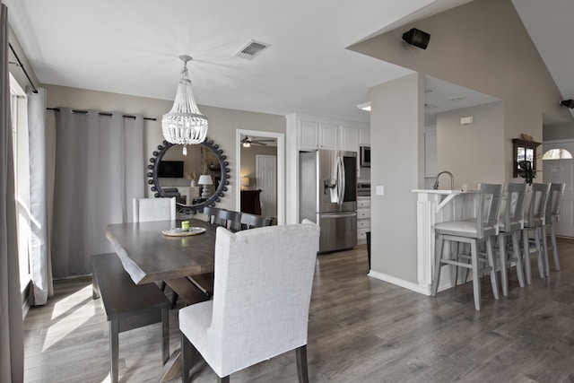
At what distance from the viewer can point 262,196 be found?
7766 millimetres

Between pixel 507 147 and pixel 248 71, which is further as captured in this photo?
pixel 507 147

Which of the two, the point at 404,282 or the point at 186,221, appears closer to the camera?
the point at 186,221

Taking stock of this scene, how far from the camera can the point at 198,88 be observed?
3.88 meters

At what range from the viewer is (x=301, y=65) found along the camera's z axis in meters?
3.19

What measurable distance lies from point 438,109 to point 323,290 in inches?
137

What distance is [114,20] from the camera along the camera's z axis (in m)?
2.29

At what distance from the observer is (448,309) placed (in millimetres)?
2838

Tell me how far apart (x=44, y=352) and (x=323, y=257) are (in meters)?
3.45

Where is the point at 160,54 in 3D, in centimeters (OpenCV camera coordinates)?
(-115, -125, 288)

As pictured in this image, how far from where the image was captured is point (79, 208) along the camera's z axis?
378 centimetres

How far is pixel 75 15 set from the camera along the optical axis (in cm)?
223

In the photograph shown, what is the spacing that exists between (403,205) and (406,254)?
1.74 ft

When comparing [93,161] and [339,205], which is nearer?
[93,161]

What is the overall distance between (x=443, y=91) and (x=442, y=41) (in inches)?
23.4

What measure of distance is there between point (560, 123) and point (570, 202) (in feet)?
5.28

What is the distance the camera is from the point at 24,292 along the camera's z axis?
284 cm

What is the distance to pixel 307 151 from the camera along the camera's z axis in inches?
210

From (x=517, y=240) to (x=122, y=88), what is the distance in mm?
4890

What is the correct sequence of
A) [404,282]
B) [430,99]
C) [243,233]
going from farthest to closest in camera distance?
1. [430,99]
2. [404,282]
3. [243,233]

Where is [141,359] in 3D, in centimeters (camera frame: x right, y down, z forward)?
(-95, 110, 207)

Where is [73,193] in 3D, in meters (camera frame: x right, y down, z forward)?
(-2.53, 0.02, 3.74)

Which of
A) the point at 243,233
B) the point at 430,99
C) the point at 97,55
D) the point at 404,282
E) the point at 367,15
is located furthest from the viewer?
the point at 430,99
